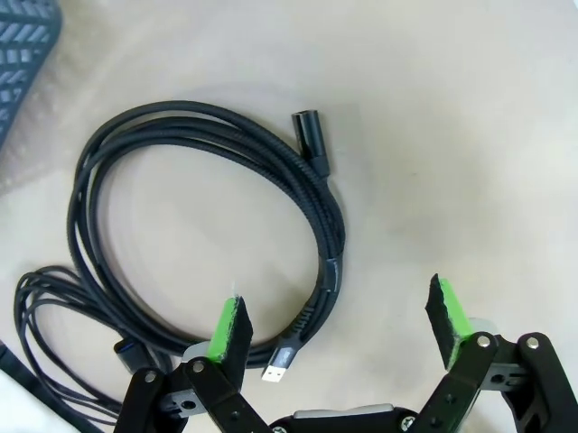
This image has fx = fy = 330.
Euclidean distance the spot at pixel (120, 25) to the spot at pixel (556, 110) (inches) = 9.9
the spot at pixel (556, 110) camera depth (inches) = 5.4
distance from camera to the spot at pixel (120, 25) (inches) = 5.6
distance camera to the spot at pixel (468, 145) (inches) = 6.0
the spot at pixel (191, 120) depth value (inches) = 5.9
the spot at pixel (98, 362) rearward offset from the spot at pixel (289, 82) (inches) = 3.7
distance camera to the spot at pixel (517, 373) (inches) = 3.2
